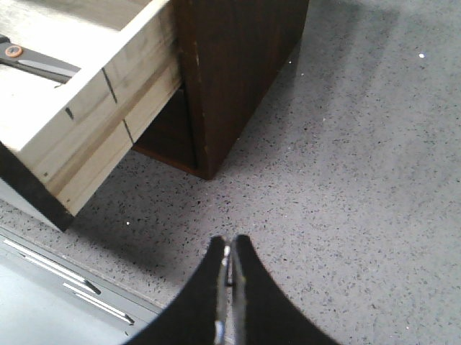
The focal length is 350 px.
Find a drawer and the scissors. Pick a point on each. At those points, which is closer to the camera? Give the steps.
Drawer: at (68, 132), depth ≈ 16.2 cm
Scissors: at (15, 55), depth ≈ 23.9 cm
Compare the depths: 16.2 < 23.9
Closer to the camera: drawer
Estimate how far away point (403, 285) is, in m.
0.27
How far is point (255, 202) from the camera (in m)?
0.32
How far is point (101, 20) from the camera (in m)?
0.27
